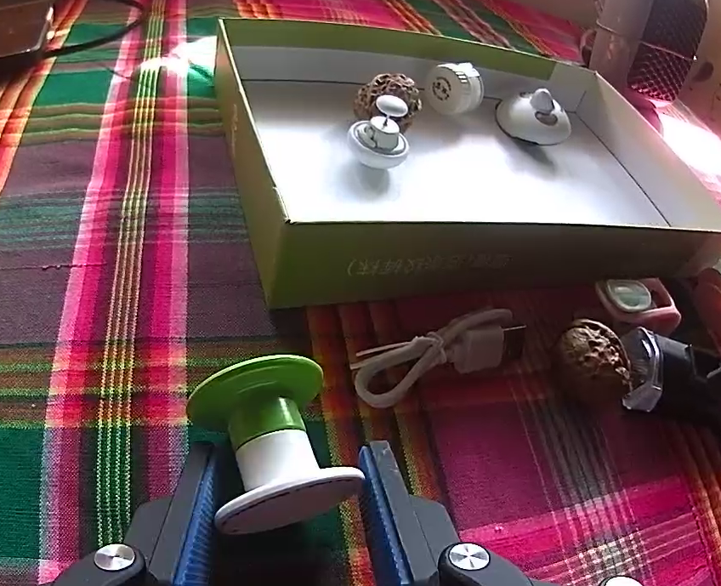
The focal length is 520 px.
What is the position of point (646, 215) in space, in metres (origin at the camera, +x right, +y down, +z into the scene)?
(0.164, -0.045, 0.265)

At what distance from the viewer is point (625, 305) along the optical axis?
17.1 centimetres

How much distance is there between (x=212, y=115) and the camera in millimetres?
221

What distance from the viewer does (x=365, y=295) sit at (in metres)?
0.165

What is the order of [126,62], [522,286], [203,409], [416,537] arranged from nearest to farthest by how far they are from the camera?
[416,537], [203,409], [522,286], [126,62]

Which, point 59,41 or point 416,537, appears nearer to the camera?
point 416,537

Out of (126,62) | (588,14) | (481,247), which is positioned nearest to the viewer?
(481,247)

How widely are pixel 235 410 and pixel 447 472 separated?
6.4cm

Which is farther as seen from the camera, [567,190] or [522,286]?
[567,190]

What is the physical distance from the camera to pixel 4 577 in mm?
88

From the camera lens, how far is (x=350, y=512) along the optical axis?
12.5 centimetres

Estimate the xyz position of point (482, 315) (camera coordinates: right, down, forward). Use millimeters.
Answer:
(38, 6, 159)

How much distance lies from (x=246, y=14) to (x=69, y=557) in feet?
1.087

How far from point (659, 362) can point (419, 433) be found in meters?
0.090

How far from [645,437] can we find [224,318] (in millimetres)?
152

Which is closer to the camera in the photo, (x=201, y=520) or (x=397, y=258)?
(x=201, y=520)

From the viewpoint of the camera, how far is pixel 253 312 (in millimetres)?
157

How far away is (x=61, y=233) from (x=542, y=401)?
0.172 metres

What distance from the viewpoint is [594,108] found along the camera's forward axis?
308mm

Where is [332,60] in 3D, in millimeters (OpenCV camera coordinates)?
(-12, -118, 249)

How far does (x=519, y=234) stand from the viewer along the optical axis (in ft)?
0.534

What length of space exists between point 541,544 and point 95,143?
0.219 metres

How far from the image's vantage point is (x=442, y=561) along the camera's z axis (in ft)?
0.253
